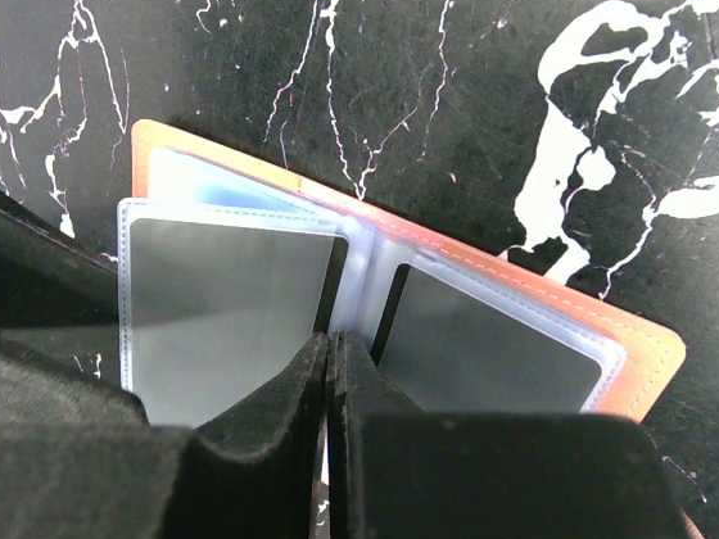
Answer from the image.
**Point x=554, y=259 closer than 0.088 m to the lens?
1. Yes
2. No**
2.

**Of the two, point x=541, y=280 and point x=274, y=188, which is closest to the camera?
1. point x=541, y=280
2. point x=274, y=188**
1.

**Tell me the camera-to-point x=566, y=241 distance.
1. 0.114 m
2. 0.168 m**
1.

